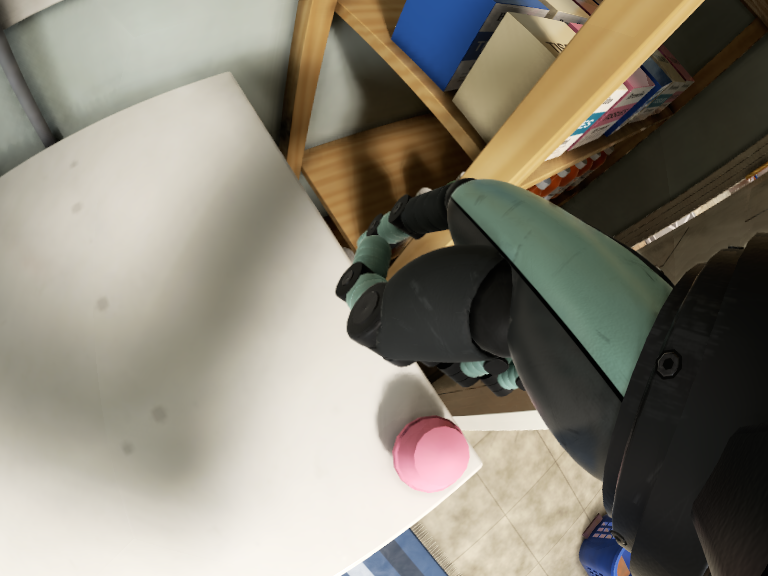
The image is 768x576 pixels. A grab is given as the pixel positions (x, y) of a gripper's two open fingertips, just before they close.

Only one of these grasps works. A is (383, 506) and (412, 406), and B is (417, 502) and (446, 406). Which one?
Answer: B

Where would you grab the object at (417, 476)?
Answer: [[414, 503], [436, 402]]

